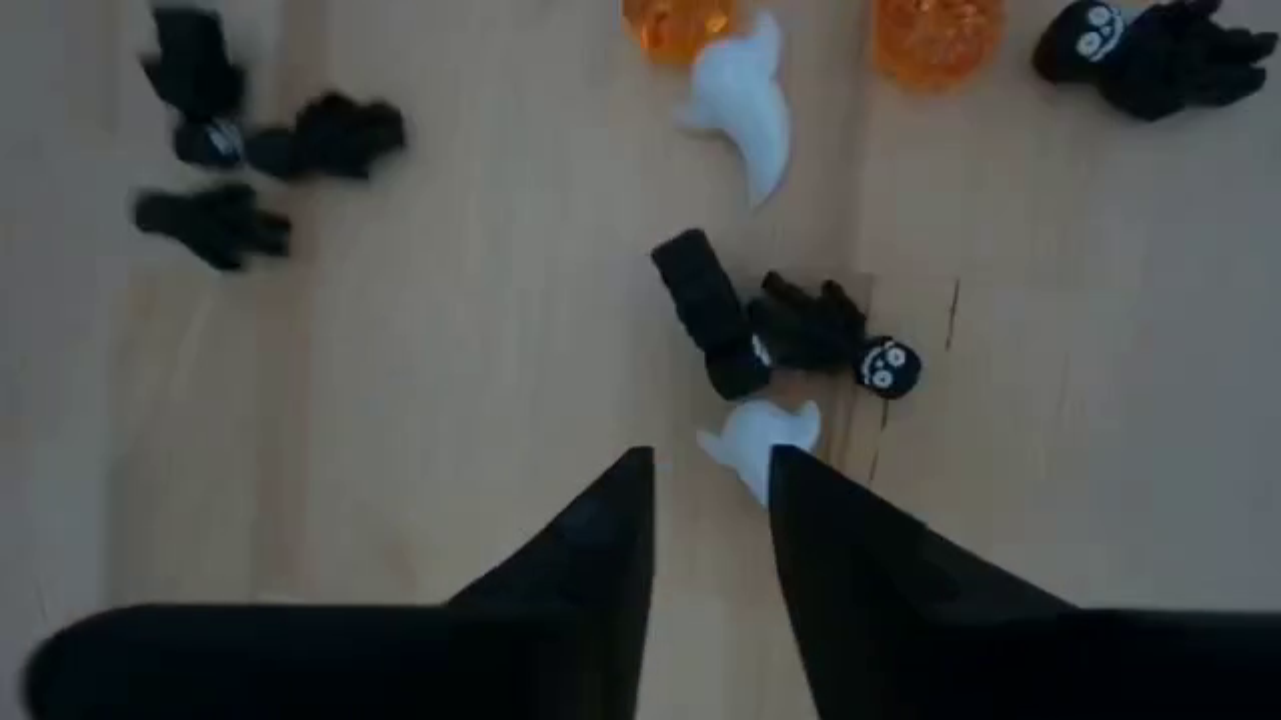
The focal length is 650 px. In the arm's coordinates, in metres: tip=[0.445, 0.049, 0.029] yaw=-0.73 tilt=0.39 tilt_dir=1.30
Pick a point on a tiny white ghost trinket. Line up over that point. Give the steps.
Tiny white ghost trinket: at (755, 439)
Going straight down, the gripper lands at: (719, 449)
Offset right in the picture: about 0.008 m
Offset up in the picture: about 0.003 m
Picture right, in the arm's axes = (cos(yaw), sin(yaw)) = (cos(-0.73), sin(-0.73)) = (0.745, -0.667)
Picture up, in the arm's axes = (-sin(yaw), cos(yaw)) = (0.667, 0.745)
Move = offset right * picture right + offset up * picture up = 0.008 * (0.745, -0.667) + 0.003 * (0.667, 0.745) = (0.008, -0.003) m
Target = tip + move = (0.445, 0.049) + (0.008, -0.003) = (0.453, 0.046) m
Distance to move = sqrt(0.008^2 + (-0.003)^2) = 0.009 m
Already lined up (within 0.02 m)? 0.009 < 0.02, so yes
